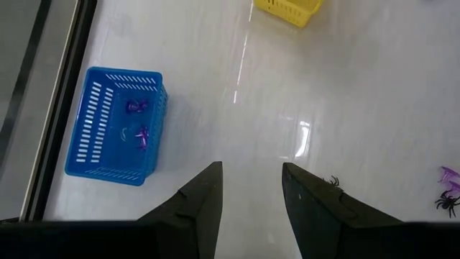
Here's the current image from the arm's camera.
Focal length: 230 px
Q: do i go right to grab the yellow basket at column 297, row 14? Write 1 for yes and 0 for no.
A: 1
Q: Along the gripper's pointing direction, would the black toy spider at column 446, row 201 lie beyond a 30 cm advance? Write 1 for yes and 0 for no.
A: 0
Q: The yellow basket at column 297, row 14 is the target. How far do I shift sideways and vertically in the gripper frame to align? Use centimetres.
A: Right by 8.0 cm; up by 9.9 cm.
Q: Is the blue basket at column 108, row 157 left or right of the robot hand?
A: Left.
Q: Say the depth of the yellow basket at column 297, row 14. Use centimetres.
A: 32.1 cm.
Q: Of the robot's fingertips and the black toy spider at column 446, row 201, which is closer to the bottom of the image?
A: The black toy spider at column 446, row 201.
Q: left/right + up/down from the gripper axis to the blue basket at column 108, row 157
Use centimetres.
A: Left by 20.3 cm; down by 10.5 cm.
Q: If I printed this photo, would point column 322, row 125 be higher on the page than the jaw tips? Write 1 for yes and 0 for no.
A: 1.
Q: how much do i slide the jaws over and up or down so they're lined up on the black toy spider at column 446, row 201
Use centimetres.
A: Right by 27.4 cm; down by 13.6 cm.
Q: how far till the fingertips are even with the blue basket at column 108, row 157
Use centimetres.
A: 22.6 cm.
